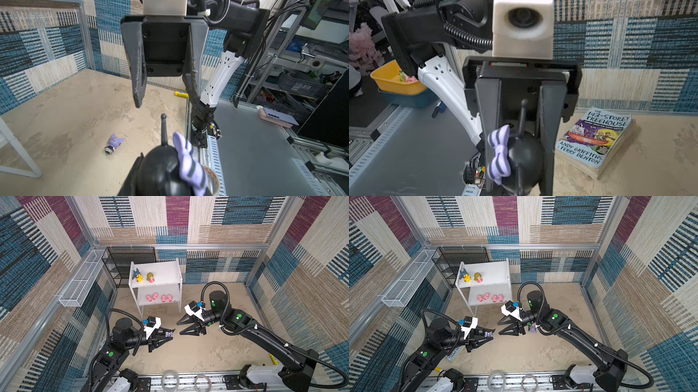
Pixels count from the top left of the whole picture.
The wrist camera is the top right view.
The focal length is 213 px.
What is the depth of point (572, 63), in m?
0.18
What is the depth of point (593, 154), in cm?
51.0
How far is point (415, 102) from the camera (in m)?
0.79
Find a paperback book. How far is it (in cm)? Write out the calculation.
Pixel: (596, 138)
Endpoints: (576, 121), (616, 151)
Span in pixels = sqrt((616 - 576)**2 + (151 - 121)**2) = 50 px
Physical span ~ 12.9 cm
Distance = focal length * physical span / span in pixels = 213 * 12.9 / 50 = 55.0 cm
